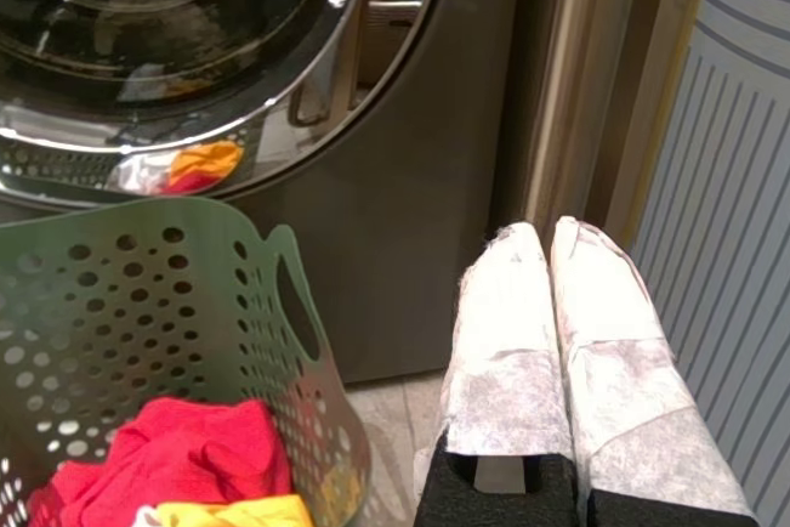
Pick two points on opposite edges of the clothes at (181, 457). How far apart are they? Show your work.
Actual size: about 23.7 cm
Opposite edges: (28, 501), (276, 430)
Size in pixels = sqrt((276 - 28)^2 + (501 - 430)^2) = 258 px
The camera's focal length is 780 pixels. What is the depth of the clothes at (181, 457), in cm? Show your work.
Depth = focal length * actual size / size in pixels = 780 * 23.7 / 258 = 71.7 cm
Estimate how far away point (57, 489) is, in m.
0.712
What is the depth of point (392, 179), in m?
0.763
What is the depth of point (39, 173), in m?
0.660
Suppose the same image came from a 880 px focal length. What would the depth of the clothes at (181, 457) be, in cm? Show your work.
Depth = focal length * actual size / size in pixels = 880 * 23.7 / 258 = 80.8 cm
